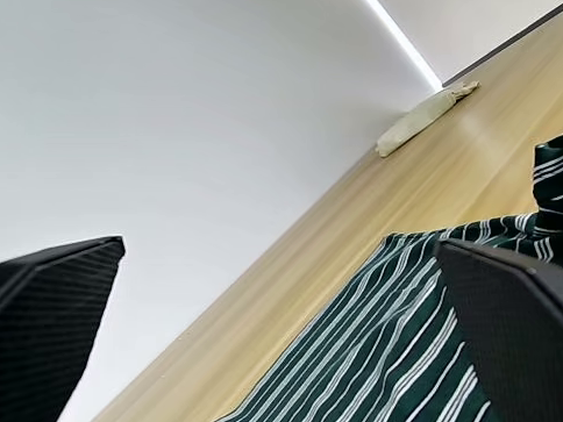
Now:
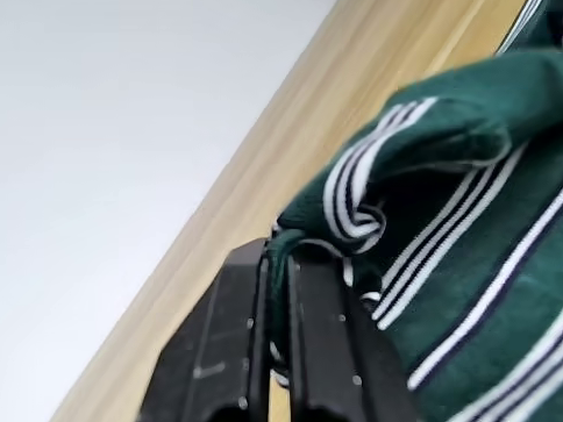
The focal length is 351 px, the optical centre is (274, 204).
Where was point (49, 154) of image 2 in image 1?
hidden
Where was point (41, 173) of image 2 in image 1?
hidden
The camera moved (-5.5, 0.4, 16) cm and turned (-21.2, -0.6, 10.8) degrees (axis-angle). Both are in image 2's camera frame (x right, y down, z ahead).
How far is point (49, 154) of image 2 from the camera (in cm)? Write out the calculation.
In image 1: hidden, so can't triangulate
Depth ≈ 49.8 cm
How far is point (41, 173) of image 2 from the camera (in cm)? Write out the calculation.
In image 1: hidden, so can't triangulate
Depth ≈ 50.0 cm
